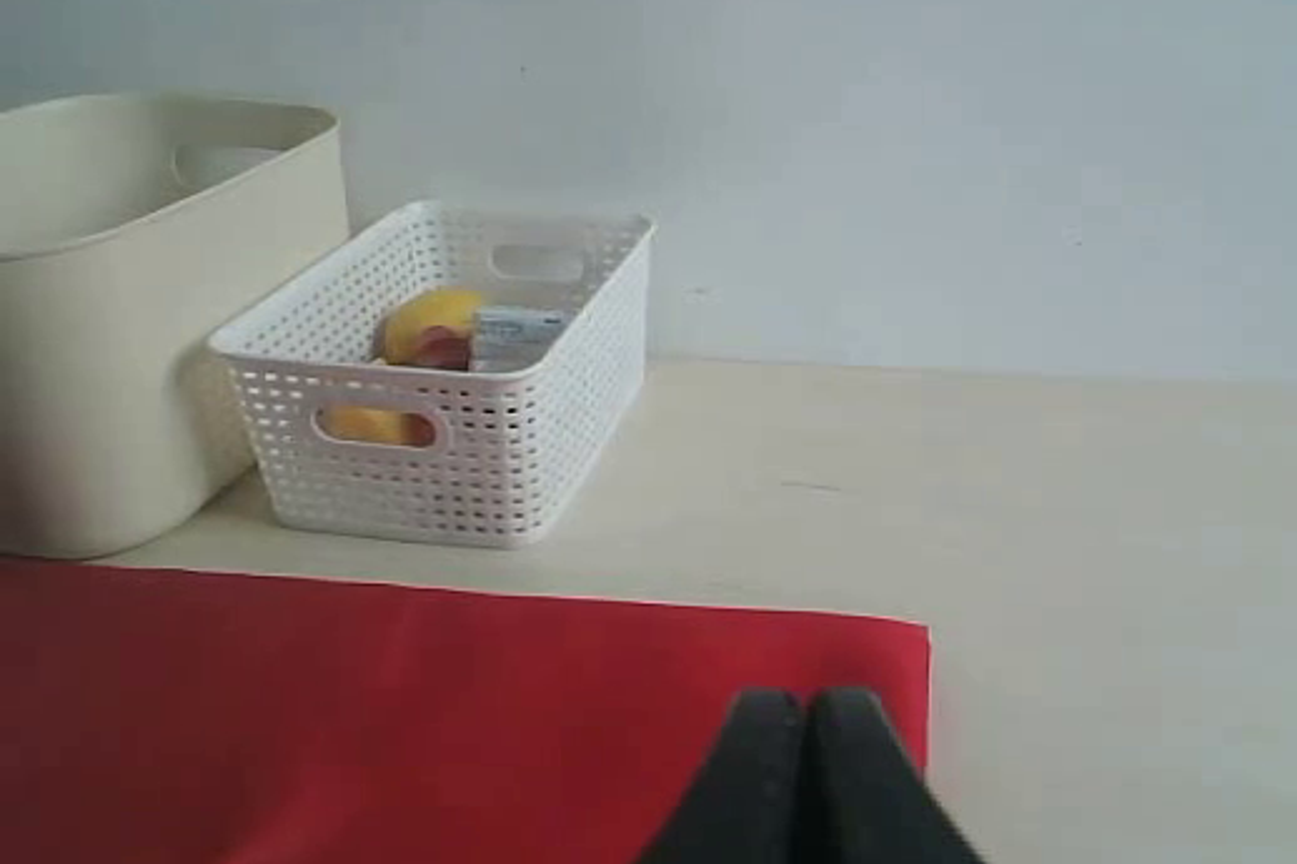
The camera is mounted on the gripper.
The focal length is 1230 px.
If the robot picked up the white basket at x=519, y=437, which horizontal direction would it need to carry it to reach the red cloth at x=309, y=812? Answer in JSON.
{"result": "left"}
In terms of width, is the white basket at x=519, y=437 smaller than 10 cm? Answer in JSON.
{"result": false}
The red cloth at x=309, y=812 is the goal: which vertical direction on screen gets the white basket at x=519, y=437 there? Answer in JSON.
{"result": "down"}
